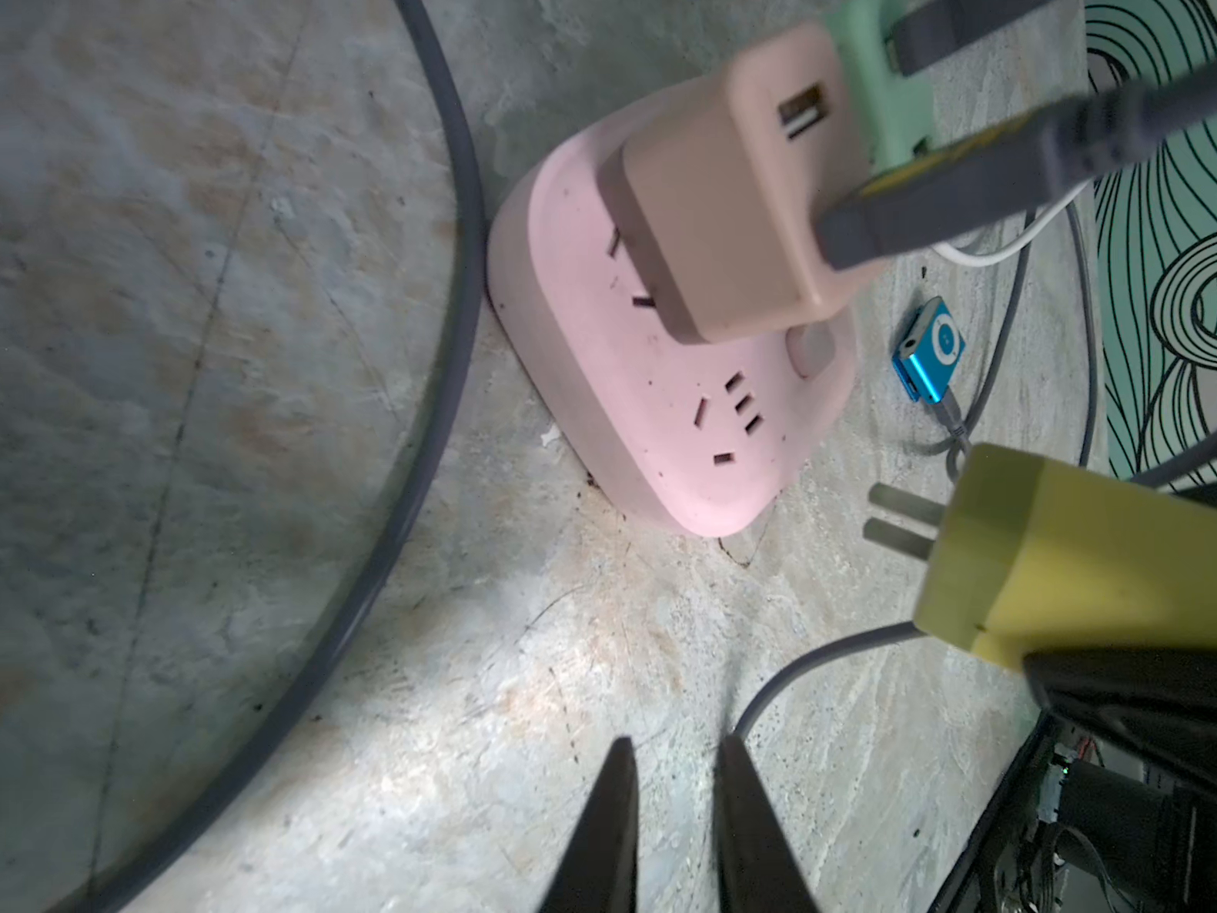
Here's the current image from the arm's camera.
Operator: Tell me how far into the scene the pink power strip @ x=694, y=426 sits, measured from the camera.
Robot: 12.8 cm from the camera.
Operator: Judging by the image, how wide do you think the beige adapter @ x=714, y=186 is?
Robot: Probably around 5.0 cm.
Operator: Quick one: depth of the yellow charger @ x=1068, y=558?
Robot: The depth is 8.7 cm.
